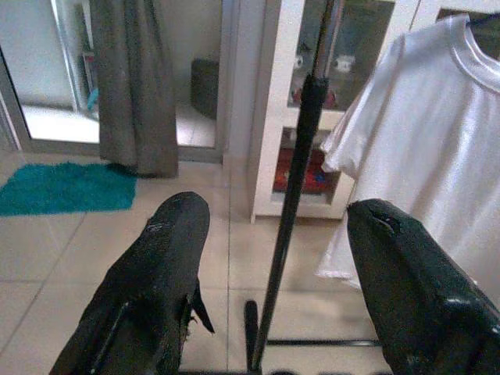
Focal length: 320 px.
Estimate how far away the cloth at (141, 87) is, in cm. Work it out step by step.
Real size ≈ 23.9 cm
Opposite edges: (99, 90), (173, 85)
Size in the image = √((173 − 99)² + (90 − 85)²) = 74 px
Distance from the camera = focal length × real size / size in the image = 320 × 23.9 / 74 = 103.4 cm
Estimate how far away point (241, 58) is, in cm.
114.4
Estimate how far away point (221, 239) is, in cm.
109.7
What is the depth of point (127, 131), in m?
1.104
